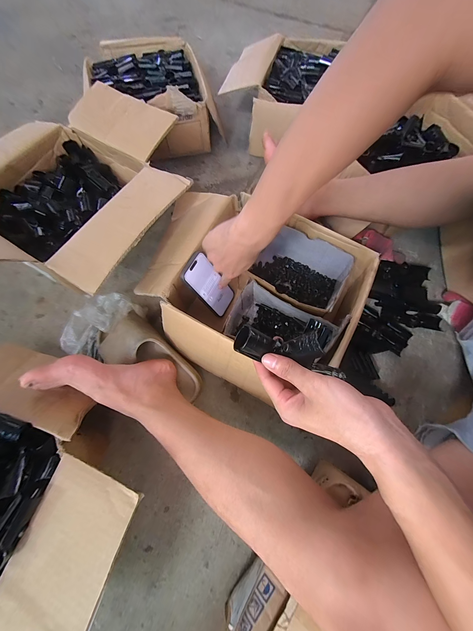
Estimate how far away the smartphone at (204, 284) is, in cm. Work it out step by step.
Edge pixels: (188, 261), (229, 306)
Actual size parallel to the image plane ≈ 12.5 cm
Size in the image = √((229 - 188)² + (306 - 261)²) = 61 px
Focal length ≈ 240 px
Depth = focal length × actual size / size in the image = 240 × 12.5 / 61 = 49.2 cm
